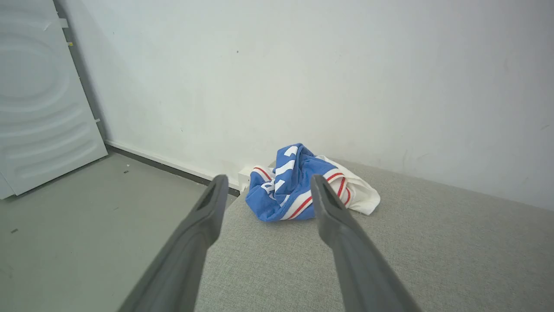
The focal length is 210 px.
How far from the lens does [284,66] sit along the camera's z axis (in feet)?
2.017

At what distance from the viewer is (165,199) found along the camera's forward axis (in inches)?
38.54

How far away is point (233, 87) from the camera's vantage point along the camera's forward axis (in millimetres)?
724

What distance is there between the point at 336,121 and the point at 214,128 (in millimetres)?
481

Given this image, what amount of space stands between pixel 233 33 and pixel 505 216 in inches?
29.37

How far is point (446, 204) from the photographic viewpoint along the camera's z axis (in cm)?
36.0

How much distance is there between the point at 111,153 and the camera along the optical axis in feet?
4.400

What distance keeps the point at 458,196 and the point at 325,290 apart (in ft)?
1.065

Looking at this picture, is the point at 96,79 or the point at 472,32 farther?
the point at 96,79

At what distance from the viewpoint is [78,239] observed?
2.506 feet

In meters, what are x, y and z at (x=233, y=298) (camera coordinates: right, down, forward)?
(-0.049, 0.168, 0.241)

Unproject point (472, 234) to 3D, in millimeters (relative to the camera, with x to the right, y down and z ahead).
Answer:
(282, 120, 297)

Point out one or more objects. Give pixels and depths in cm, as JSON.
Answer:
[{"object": "garment", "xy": [303, 186], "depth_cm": 33.2}]

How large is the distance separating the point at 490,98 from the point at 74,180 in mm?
1667

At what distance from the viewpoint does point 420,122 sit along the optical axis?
527mm

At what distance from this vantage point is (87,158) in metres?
1.166

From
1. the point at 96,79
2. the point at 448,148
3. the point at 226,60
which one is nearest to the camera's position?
the point at 448,148

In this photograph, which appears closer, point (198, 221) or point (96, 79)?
point (198, 221)
